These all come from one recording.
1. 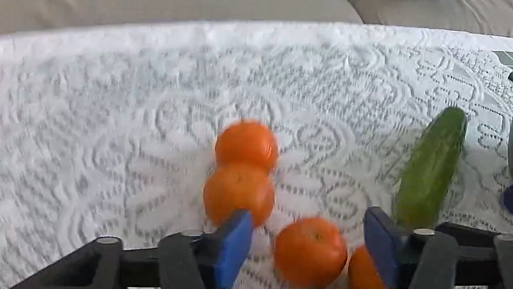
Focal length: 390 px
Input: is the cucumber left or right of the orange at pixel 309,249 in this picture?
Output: right
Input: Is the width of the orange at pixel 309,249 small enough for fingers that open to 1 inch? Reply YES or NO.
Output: NO
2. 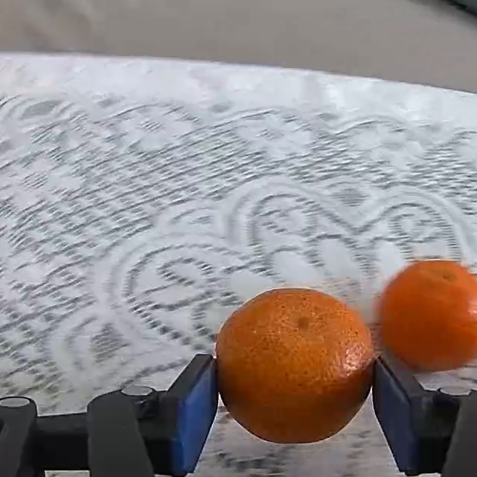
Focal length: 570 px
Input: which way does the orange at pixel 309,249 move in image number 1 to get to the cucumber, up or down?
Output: up
